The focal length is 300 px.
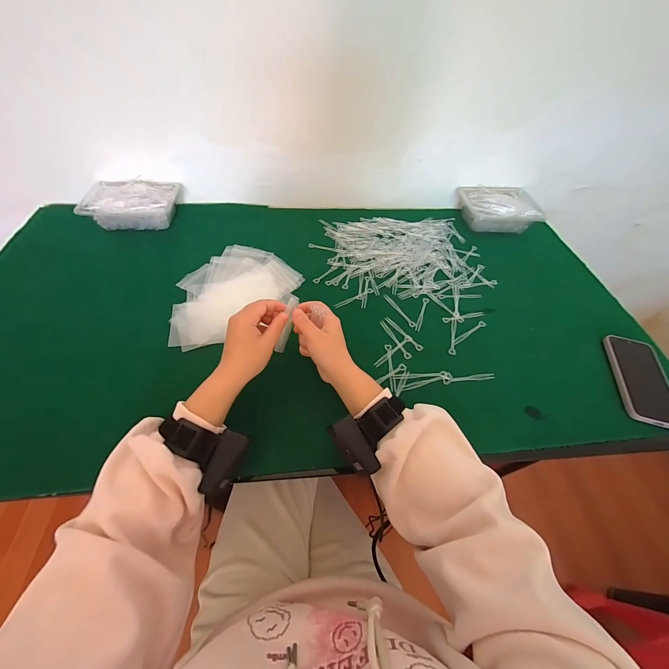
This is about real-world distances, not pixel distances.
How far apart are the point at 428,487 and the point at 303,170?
0.667 m

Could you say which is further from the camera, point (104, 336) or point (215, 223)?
point (215, 223)

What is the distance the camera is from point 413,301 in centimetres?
56.4

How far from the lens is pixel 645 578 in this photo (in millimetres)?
918

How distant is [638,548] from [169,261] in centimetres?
161.4

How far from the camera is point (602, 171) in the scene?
2.776ft

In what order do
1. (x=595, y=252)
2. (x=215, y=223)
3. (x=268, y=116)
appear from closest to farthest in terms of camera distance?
1. (x=268, y=116)
2. (x=215, y=223)
3. (x=595, y=252)

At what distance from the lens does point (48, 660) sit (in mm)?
197

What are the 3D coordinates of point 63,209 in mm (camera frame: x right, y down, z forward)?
(-585, -270, 642)

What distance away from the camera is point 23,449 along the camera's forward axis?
479 mm

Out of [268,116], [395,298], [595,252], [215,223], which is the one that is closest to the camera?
[395,298]

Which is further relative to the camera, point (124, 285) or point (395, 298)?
point (124, 285)

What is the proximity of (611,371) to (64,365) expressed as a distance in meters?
0.962

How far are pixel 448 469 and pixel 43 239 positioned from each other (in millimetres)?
810

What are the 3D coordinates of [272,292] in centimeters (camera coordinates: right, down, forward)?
(-11.1, -7.5, 53.3)

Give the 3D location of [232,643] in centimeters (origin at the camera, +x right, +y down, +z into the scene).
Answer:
(-9.1, 27.6, 26.5)

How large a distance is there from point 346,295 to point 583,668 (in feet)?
1.609

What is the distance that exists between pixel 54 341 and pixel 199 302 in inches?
11.09

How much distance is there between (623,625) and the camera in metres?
0.746

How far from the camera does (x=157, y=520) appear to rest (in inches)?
11.64

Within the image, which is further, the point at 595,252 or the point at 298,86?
the point at 595,252

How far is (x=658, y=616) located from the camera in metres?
0.669

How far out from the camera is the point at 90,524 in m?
0.275
